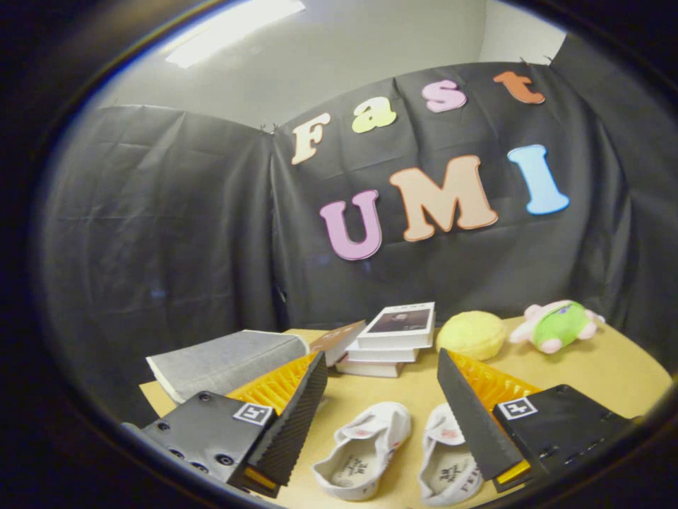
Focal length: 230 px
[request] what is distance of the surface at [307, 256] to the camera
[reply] ~123.1 cm
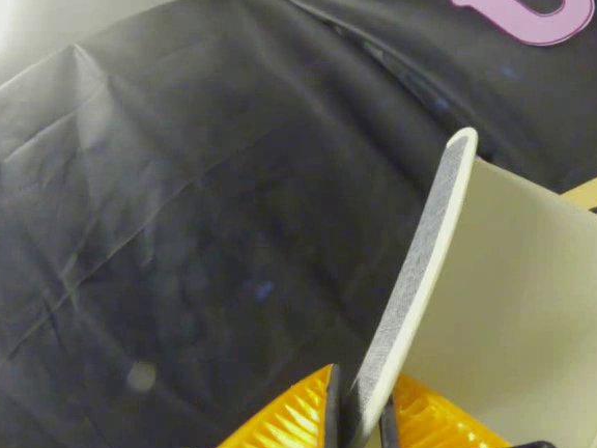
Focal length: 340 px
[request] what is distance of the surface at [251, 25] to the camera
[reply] ~89.0 cm
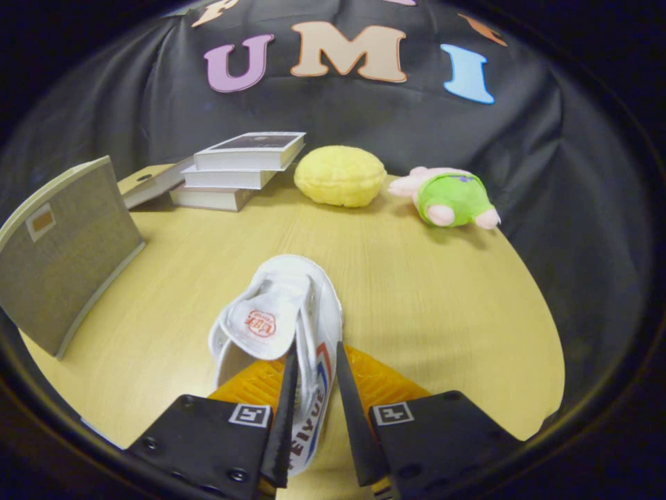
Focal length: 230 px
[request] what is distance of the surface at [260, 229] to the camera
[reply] ~34.6 cm
